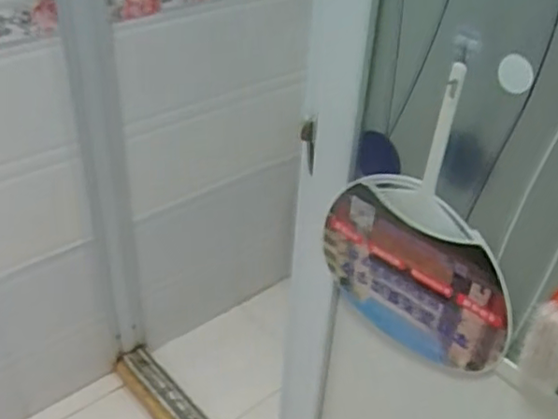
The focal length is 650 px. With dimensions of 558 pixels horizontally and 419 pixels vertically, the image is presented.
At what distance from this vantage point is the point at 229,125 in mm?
1480

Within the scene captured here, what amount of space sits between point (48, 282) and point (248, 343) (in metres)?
0.555

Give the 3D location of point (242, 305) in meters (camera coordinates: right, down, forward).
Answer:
(-0.099, 0.261, 1.781)

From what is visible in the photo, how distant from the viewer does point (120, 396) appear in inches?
60.37

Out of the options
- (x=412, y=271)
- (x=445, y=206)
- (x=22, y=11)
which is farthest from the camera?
(x=22, y=11)

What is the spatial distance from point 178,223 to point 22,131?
447 millimetres

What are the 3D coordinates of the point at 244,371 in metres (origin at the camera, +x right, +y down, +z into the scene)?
(-0.087, 0.408, 1.646)

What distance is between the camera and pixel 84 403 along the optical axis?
4.937 ft

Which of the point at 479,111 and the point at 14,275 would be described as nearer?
the point at 479,111

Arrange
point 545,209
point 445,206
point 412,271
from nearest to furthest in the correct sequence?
point 545,209, point 445,206, point 412,271

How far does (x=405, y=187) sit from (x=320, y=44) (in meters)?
0.392

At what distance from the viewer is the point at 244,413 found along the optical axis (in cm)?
155.9

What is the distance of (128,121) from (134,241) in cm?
30.5

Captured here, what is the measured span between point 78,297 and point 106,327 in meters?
0.120

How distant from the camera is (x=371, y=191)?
0.654 m

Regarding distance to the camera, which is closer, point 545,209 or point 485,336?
point 545,209

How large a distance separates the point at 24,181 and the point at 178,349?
62.0 centimetres

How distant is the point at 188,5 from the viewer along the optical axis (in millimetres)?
1286

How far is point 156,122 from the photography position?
1.349 m

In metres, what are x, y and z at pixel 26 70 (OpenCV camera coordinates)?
(-0.425, -0.234, 1.122)

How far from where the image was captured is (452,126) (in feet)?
1.817

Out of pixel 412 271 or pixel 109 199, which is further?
pixel 109 199

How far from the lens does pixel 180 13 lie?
1290mm
